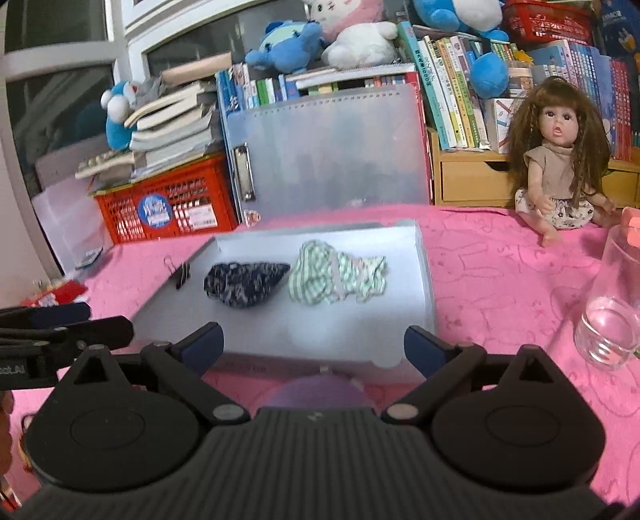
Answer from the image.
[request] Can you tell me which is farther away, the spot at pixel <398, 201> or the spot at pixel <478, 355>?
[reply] the spot at pixel <398, 201>
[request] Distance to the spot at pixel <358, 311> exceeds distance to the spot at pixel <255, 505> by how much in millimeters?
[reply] roughly 252 millimeters
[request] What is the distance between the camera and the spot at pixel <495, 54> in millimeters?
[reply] roughly 349 millimeters
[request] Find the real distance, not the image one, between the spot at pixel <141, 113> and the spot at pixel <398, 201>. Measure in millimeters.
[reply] roughly 508 millimeters
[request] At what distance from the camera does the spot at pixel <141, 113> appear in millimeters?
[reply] roughly 455 millimeters
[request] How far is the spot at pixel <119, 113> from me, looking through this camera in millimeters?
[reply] roughly 489 millimeters
